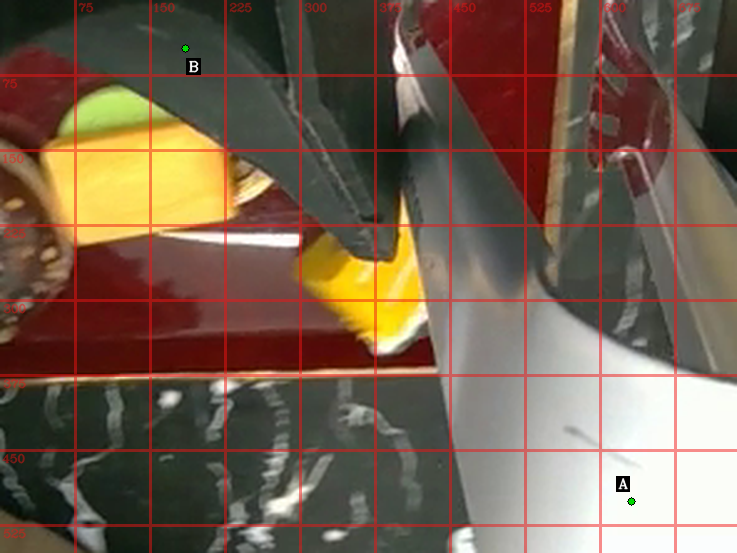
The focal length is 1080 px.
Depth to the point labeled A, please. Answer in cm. 8.2
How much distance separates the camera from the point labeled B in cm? 7.6
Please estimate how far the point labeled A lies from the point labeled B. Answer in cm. 4.7
